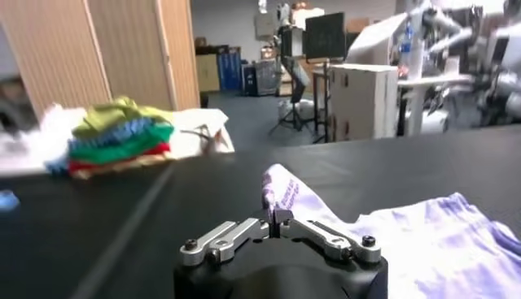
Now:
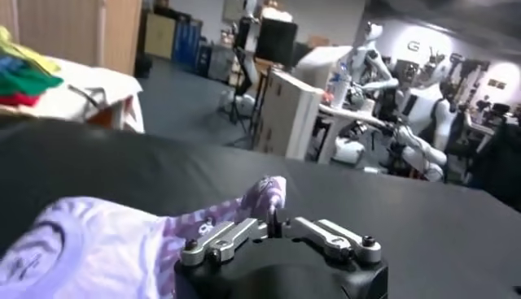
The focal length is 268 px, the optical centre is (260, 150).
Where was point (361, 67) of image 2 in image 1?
[420, 31]
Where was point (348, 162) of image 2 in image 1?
[434, 133]
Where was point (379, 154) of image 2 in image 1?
[468, 118]
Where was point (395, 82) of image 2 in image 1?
[467, 32]
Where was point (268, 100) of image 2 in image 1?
[335, 95]
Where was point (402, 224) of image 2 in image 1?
out of view
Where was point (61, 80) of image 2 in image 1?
[173, 127]
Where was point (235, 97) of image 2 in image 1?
[294, 105]
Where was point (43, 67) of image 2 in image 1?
[166, 119]
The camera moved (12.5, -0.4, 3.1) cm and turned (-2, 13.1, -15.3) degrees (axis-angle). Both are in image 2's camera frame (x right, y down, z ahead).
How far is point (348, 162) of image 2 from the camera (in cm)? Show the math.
Same point in image 1: (434, 133)
Lens distortion: small
With the camera's turn undone = (434, 133) rotated by (2, -13.1, 15.3) degrees = (357, 160)
Disparity in x = 357 − 348 = 9 px, too small to triangulate
Estimated depth ≈ 304.4 cm
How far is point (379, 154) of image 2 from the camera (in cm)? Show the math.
Same point in image 1: (468, 118)
Lens distortion: small
With the camera's turn undone = (468, 118) rotated by (2, -13.1, 15.3) degrees = (386, 155)
Disparity in x = 386 − 379 = 7 px, too small to triangulate
Estimated depth ≈ 374.9 cm
